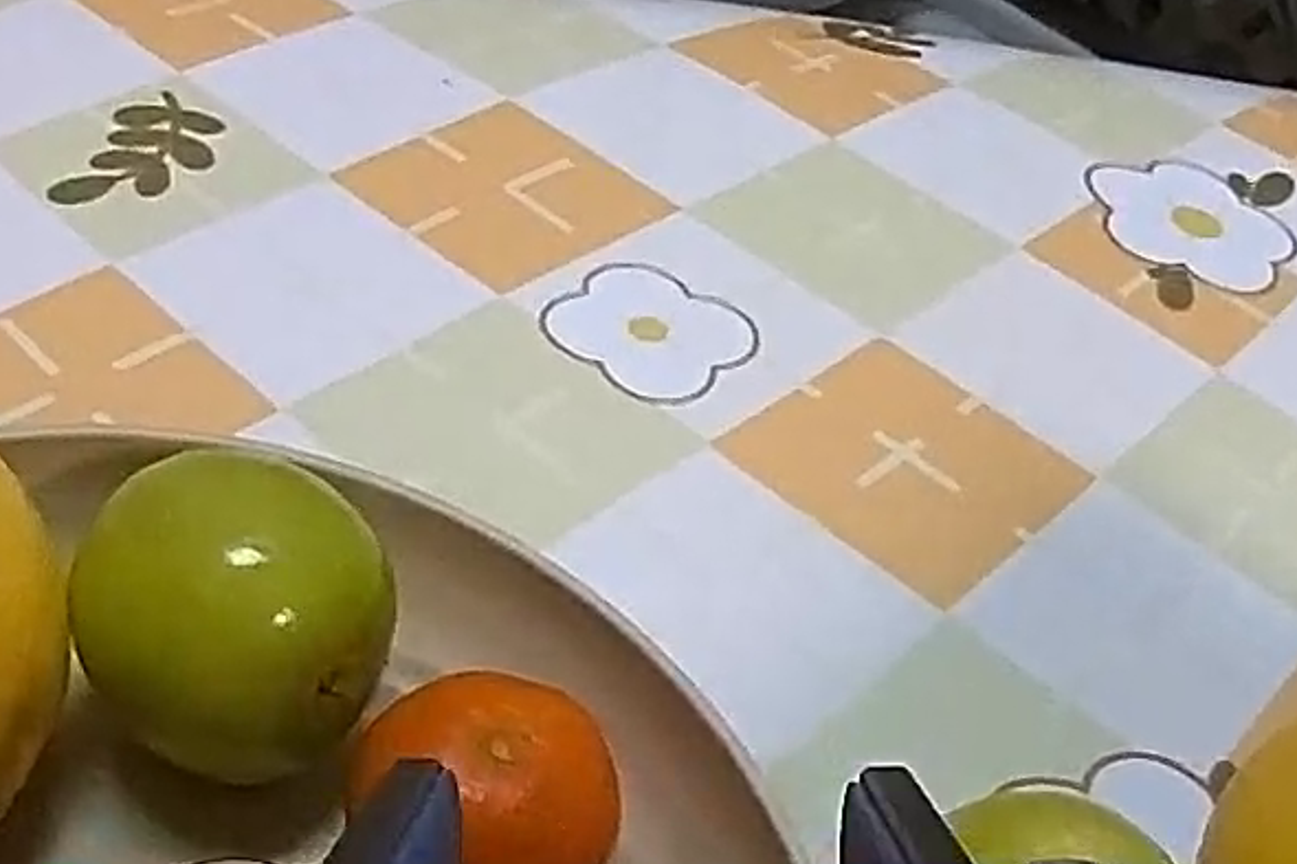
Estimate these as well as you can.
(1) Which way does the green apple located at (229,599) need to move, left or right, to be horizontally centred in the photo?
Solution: right
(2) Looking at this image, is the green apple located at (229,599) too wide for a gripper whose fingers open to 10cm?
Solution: No.
